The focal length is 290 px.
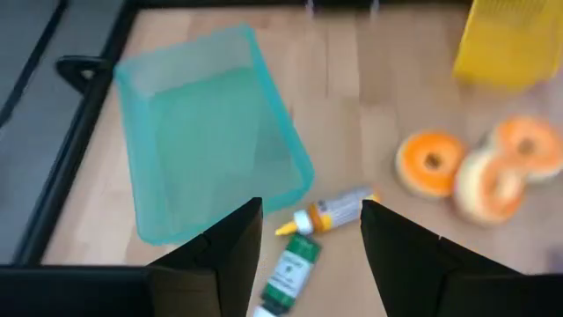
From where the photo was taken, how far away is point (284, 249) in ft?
0.972

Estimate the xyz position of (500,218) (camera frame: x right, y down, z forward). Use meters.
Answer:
(0.229, 0.060, 0.297)

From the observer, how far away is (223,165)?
372mm

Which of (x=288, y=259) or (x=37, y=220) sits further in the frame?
(x=37, y=220)

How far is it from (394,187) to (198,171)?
248 mm

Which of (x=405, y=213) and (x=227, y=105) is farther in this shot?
(x=227, y=105)

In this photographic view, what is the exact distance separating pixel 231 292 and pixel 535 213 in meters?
0.396

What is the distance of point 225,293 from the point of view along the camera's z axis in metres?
0.064

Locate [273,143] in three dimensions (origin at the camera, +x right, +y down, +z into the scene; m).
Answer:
(-0.015, -0.025, 0.383)

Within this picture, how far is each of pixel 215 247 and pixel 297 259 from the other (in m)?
0.234

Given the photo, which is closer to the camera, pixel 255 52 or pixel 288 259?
pixel 288 259

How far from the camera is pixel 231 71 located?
17.27 inches

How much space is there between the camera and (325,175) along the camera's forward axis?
0.359m

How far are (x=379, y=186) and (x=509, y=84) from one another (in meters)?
0.240

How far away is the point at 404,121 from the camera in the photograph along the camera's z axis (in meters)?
0.385

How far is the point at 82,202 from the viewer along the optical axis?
36.0cm

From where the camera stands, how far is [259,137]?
15.24 inches

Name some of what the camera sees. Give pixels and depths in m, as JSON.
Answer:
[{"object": "green bottle", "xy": [293, 266], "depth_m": 0.283}, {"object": "yellow-orange bottle", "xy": [327, 211], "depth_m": 0.316}]
